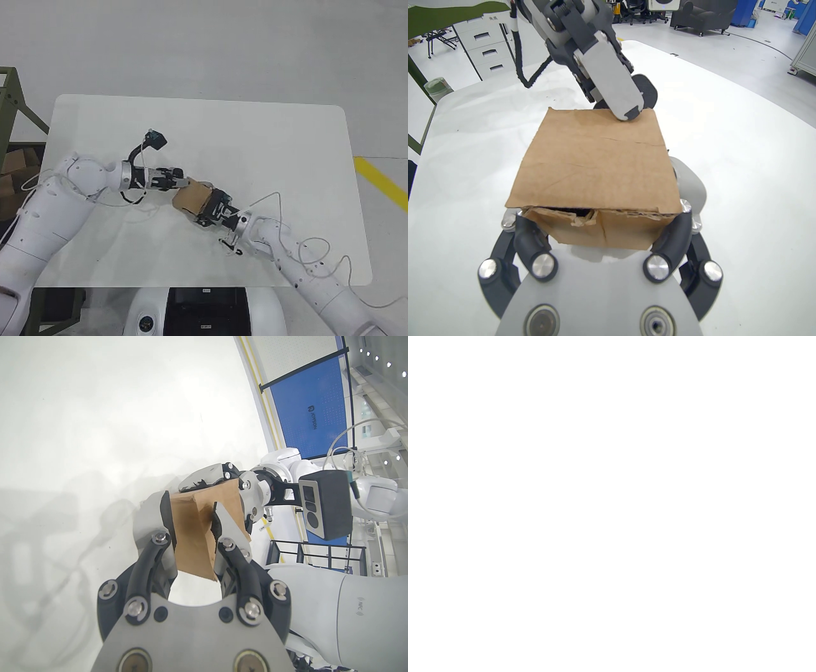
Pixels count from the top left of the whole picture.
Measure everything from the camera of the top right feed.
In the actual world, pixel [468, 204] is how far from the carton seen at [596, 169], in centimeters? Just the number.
20.0
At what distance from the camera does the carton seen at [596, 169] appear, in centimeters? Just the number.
8.2
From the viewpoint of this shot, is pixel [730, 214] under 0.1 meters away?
No.
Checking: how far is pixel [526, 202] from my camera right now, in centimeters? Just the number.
7.3
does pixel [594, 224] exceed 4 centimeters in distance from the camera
Yes.
